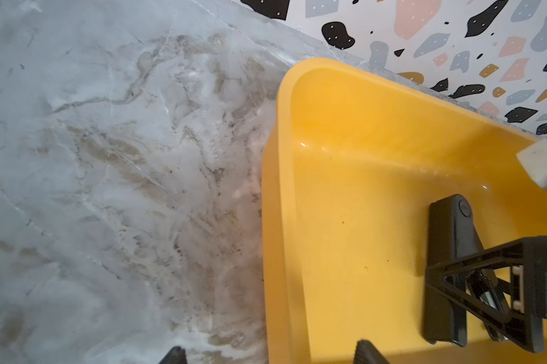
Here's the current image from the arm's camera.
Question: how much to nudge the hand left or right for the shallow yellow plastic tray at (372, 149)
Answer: 9.8 cm right.

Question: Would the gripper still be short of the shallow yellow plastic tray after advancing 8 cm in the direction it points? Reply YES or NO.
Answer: YES.

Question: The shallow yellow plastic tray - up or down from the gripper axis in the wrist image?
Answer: Up.

